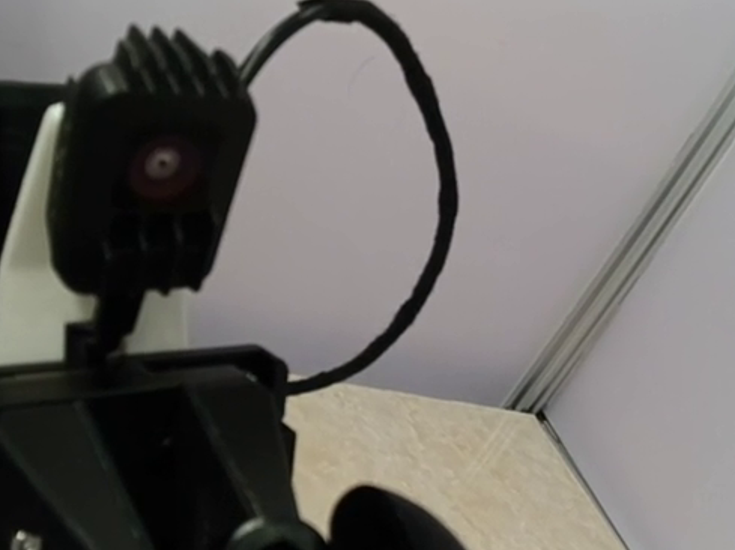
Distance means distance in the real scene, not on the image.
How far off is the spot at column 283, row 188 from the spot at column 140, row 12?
Roughly 20.5 centimetres
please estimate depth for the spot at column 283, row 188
Roughly 69.4 centimetres
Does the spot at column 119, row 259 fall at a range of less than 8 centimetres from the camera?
No
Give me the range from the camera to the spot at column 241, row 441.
Roughly 16.0 centimetres
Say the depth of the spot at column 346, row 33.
Roughly 62.8 centimetres
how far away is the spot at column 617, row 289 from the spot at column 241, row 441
Roughly 80.3 centimetres
